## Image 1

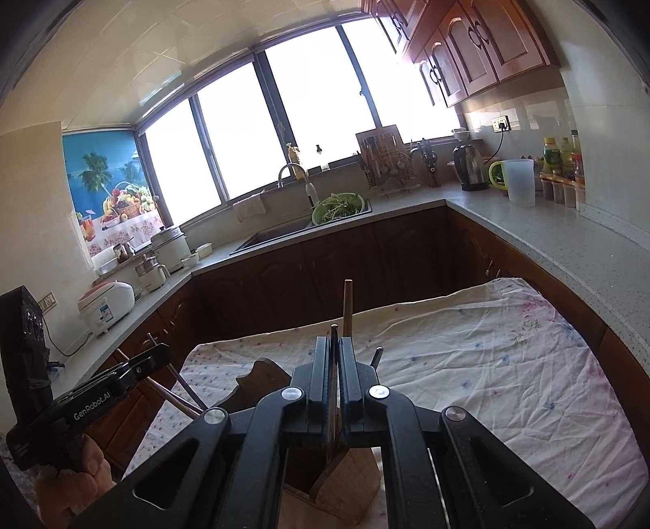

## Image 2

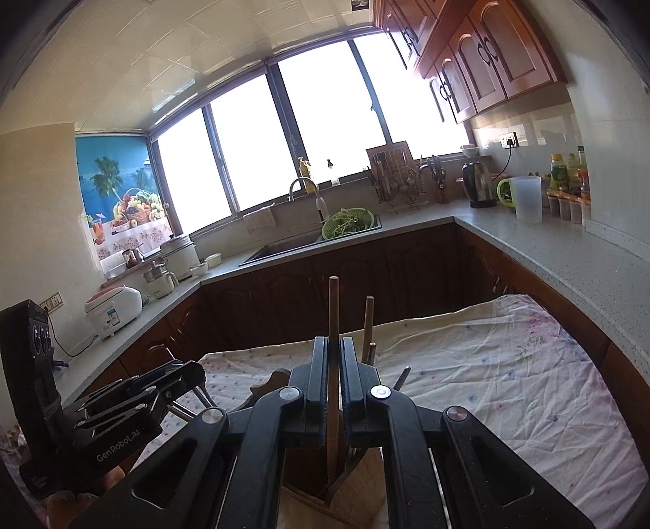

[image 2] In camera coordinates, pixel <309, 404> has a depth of 0.08 metres.
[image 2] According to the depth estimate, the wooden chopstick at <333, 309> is 0.14 metres from the camera.
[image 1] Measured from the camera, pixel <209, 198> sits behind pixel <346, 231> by 0.74 metres.
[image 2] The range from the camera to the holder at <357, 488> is 0.14 metres.
